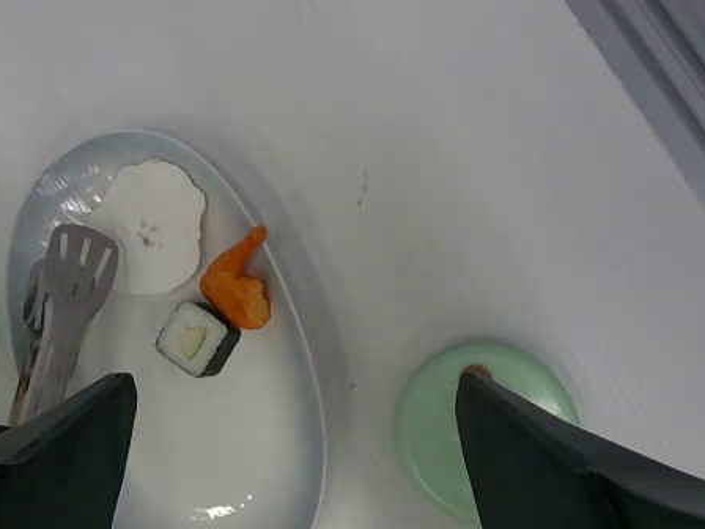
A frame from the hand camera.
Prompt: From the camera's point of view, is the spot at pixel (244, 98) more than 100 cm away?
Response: no

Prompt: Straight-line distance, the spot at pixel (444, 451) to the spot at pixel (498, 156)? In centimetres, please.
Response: The distance from the spot at pixel (444, 451) to the spot at pixel (498, 156) is 18.8 cm.

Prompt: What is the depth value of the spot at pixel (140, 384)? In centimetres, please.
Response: The spot at pixel (140, 384) appears at a camera distance of 40.9 cm.

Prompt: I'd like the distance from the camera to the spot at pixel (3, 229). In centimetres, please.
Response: The z-distance from the camera to the spot at pixel (3, 229) is 45.1 cm.

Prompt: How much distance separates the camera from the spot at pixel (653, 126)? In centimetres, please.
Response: The distance between the lens and the spot at pixel (653, 126) is 40.1 cm.

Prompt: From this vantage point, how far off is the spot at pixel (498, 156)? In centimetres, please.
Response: The spot at pixel (498, 156) sits 40.8 cm from the camera.

